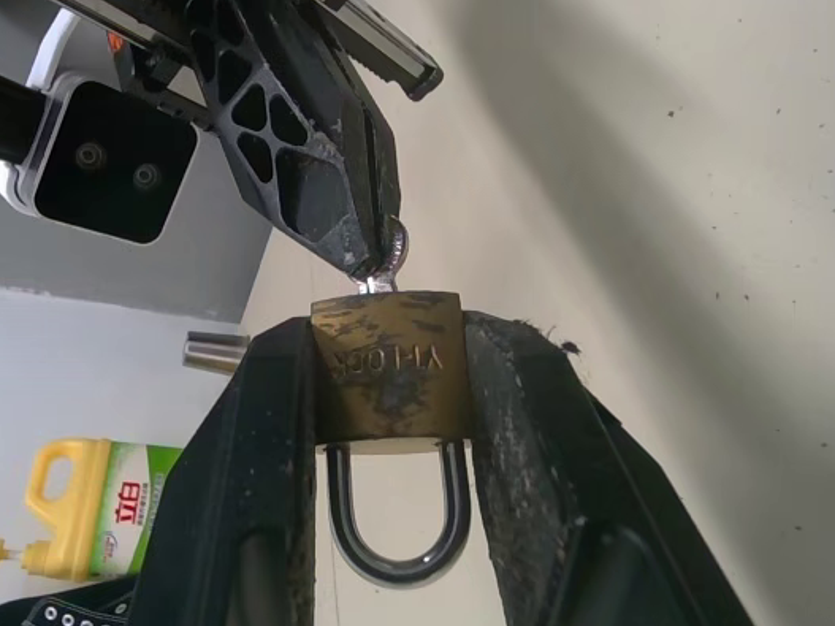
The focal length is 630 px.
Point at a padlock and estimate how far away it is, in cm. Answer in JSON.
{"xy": [393, 381], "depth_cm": 9.0}
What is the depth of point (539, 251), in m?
0.213
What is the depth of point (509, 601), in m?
0.075
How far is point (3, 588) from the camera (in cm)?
50.2
